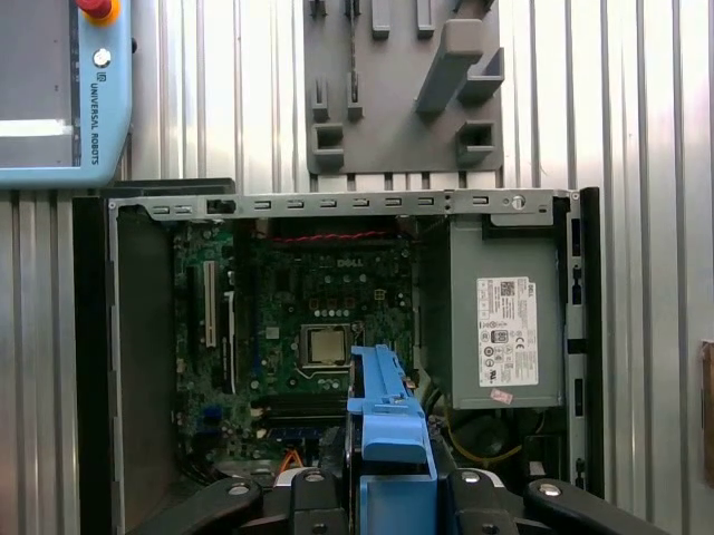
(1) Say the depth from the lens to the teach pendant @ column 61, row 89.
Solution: 432 millimetres.
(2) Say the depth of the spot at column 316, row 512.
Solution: 95 millimetres.
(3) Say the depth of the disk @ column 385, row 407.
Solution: 151 millimetres.
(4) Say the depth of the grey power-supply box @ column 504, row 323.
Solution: 315 millimetres.
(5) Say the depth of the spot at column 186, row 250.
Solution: 450 millimetres.
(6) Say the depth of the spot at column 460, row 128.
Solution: 445 millimetres.
